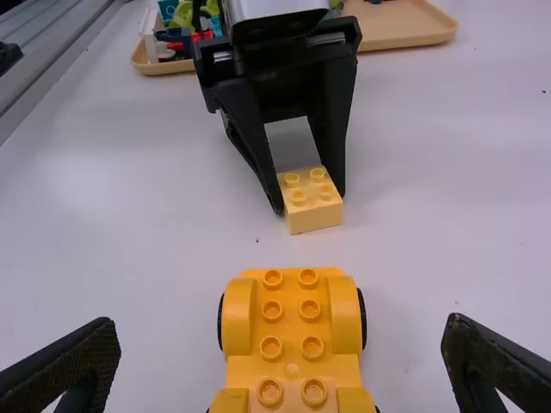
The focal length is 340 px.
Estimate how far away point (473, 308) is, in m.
0.16
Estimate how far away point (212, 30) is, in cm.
43.2
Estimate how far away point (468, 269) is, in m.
0.17
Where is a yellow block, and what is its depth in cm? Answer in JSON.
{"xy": [312, 200], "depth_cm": 19.5}
